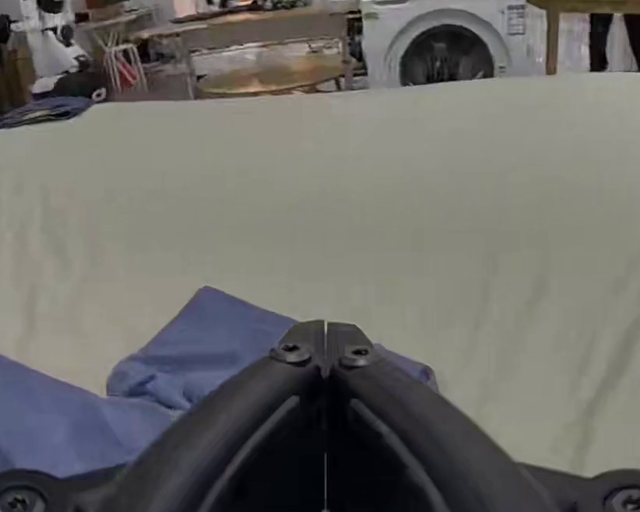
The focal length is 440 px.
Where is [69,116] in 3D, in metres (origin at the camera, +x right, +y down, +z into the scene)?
(-0.712, -0.354, 1.076)

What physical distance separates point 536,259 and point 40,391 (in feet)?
1.625

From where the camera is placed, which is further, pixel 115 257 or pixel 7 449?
pixel 115 257

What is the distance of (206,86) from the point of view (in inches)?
72.90

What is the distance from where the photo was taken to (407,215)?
540 mm

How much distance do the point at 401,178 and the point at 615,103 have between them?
53.6 cm

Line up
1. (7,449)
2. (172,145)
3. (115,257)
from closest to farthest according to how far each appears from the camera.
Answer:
1. (7,449)
2. (115,257)
3. (172,145)

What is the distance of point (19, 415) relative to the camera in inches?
12.79

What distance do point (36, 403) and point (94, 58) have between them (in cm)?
471.0

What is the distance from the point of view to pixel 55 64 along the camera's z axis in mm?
3409

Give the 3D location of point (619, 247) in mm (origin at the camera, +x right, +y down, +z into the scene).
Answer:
(324, 10, 417)

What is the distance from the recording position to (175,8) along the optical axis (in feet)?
17.599

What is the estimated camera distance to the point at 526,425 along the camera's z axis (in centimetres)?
29.2

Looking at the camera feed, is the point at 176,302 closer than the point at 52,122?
Yes

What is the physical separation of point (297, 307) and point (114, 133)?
76.8cm

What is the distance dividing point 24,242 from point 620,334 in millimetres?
725

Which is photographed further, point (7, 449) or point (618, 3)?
point (618, 3)

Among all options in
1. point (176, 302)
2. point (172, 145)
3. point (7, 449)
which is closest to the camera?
point (7, 449)

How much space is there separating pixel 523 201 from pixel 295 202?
30.3cm

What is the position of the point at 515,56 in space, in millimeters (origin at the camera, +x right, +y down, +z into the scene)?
(703, -670, 1346)

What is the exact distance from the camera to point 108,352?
0.397 meters

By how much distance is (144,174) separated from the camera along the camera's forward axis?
733 millimetres

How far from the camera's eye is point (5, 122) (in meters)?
1.060
